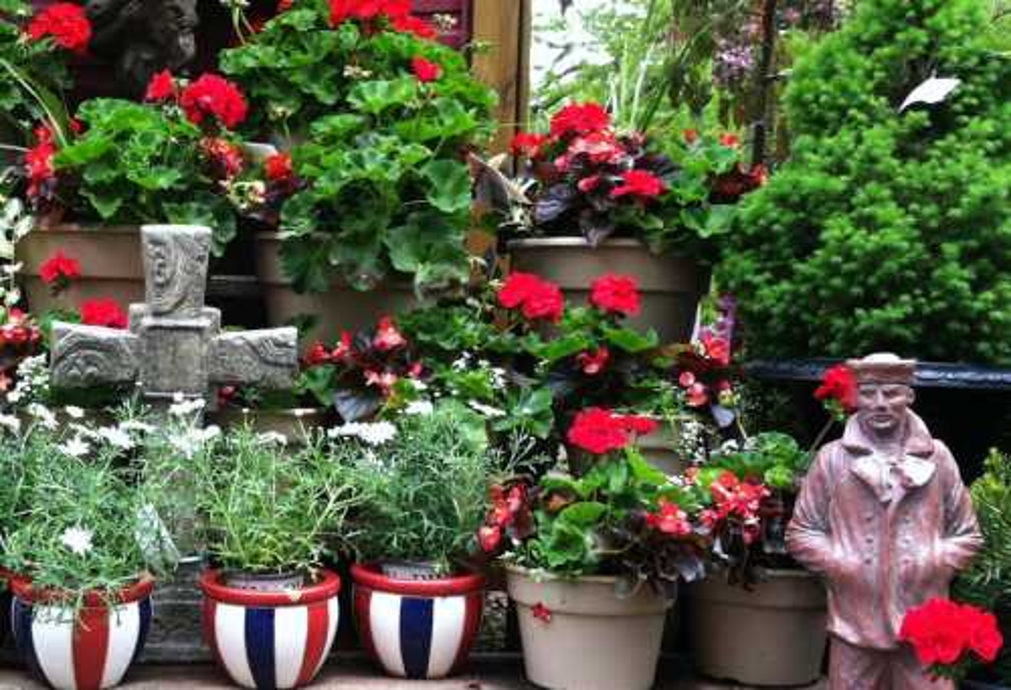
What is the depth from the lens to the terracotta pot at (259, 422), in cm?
378.1
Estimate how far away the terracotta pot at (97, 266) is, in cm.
397.9
